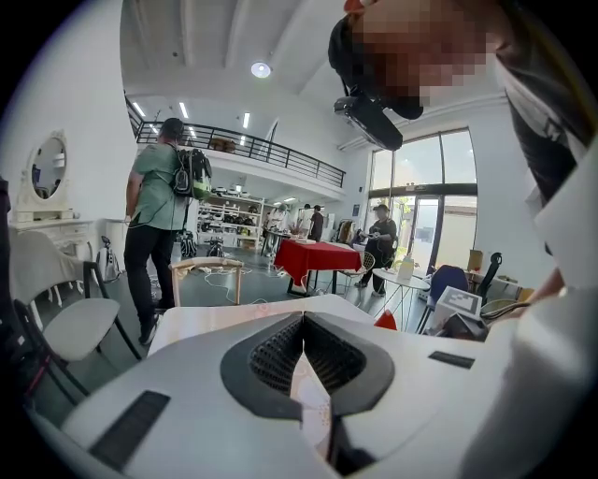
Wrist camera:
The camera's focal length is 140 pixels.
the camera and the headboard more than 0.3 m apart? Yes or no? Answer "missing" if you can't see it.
missing
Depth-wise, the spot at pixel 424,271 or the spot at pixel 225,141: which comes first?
the spot at pixel 424,271
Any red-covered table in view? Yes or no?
yes
